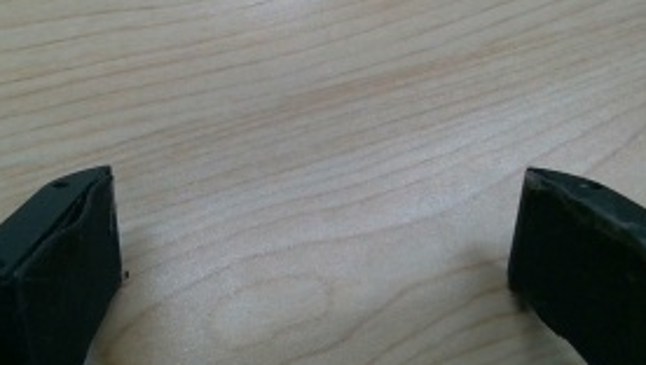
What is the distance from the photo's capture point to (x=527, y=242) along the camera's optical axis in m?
0.091

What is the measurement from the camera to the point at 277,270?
103mm

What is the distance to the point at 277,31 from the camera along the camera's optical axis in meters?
0.131

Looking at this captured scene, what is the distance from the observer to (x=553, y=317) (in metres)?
0.085

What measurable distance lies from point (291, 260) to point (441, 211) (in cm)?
3.4

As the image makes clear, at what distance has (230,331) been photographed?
3.82 inches

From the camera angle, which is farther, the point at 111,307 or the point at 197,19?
the point at 197,19

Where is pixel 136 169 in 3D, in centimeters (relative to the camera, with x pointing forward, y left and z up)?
(11.0, 4.2, 0.3)

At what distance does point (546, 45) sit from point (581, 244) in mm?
75

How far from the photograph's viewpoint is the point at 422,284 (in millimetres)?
105

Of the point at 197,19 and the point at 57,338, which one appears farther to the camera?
the point at 197,19

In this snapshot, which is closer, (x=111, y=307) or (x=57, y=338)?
(x=57, y=338)

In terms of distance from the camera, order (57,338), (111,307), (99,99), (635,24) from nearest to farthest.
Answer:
(57,338), (111,307), (99,99), (635,24)

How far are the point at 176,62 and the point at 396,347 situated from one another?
0.083 metres

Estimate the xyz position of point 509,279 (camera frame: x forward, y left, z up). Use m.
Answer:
(0.107, -0.037, -0.020)

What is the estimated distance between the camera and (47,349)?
0.062 meters

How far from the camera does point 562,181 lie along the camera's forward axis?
8.6cm

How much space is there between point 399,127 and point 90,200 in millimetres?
72

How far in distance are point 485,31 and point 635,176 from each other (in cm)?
4.9

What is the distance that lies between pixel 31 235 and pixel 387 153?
7.7 centimetres

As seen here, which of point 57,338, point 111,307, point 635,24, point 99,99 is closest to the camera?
point 57,338

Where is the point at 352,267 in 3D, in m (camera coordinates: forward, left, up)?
(0.105, -0.006, -0.017)

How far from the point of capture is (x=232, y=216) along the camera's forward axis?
0.107 m
